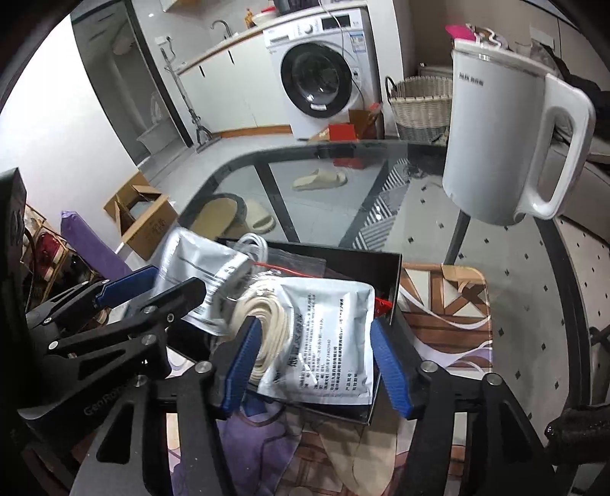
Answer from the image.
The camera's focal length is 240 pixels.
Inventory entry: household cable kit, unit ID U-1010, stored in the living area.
- What is the distance between the camera and the table near <438, 206>? No need to be exact.
- 817 mm
- How far does the camera sit from point <278, 75>? No need to be exact.
- 1036 mm
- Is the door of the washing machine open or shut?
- The round door of the washing machine is shut.
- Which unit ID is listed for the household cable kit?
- The listed unit ID is U-1010.
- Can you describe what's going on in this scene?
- Black gripper fingers with blue pads are positioned around a dark open box holding white printed packets and coiled pale cables, on a glass-topped table. A tall white jug with a handle stands on the table too. Behind it are a front-loading washing machine, white cabinets, a woven basket and a cardboard box on the floor.
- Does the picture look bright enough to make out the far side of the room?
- Yes, the room is well lit and the background is easy to make out.
- How far away does point <419, 104> sit from the point where this was shot? No need to be exact.
- 685 mm
- Would you say point <312, 264> sits under 200 mm away from the camera? True or false?
- true
